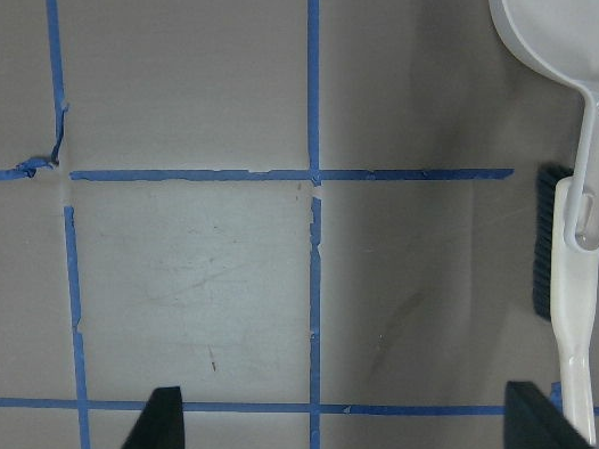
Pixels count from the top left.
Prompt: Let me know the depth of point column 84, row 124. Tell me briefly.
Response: Looking through the camera, point column 84, row 124 is about 0.493m away.

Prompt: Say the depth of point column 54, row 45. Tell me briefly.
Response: The z-distance from the camera to point column 54, row 45 is 0.480m.

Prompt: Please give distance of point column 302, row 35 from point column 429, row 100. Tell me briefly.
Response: Point column 302, row 35 and point column 429, row 100 are 0.130m apart.

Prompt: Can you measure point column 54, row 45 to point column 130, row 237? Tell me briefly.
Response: Going straight from point column 54, row 45 to point column 130, row 237 covers 0.191m.

